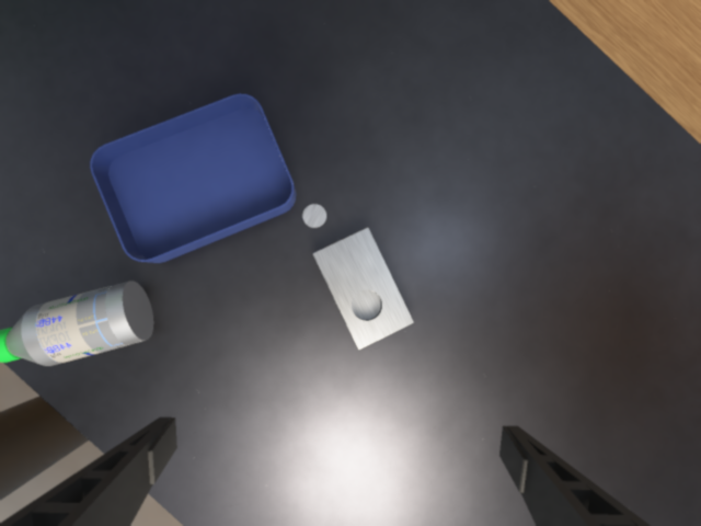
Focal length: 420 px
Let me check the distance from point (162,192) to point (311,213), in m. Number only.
0.15
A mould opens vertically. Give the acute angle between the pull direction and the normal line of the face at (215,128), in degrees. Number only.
0
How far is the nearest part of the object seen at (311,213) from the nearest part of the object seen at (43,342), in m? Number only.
0.17
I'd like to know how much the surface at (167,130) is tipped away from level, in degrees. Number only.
89
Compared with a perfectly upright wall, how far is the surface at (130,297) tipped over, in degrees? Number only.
0
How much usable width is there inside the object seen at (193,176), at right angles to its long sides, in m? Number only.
0.12
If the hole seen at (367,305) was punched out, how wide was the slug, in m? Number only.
0.03
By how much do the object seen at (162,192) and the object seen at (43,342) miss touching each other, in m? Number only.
0.02
